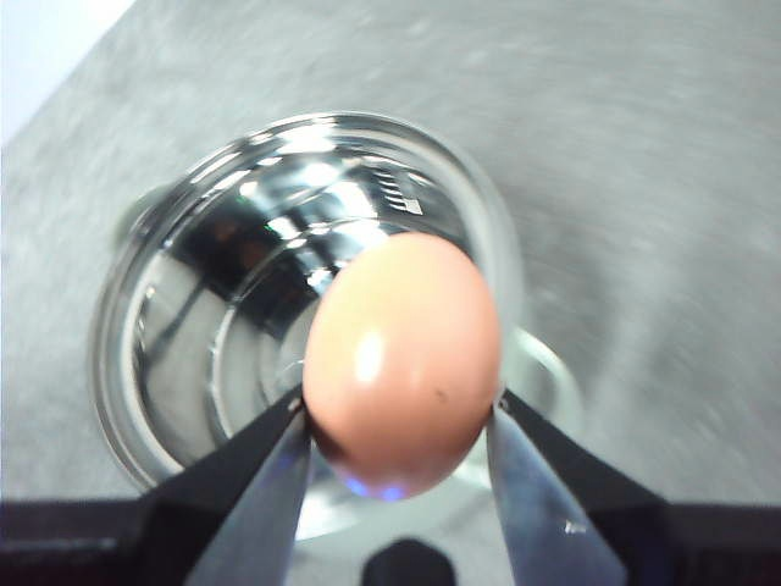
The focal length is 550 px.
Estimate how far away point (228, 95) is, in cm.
60.1
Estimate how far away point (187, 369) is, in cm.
36.0
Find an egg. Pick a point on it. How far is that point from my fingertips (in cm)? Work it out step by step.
Where the fingertips would meet: pixel (399, 397), depth ≈ 13.4 cm
Egg: pixel (403, 357), depth ≈ 10.2 cm
Forward = object depth − fingertip depth = 10.2 − 13.4 = -3.2 cm
Right of the fingertips ≈ 0.1 cm
Down from the fingertips ≈ -1.4 cm
Total distance = √(forward² + right² + down²) = √((-3.2)² + 0.1² + (-1.4)²) = 3.5 cm
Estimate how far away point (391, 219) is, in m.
0.380
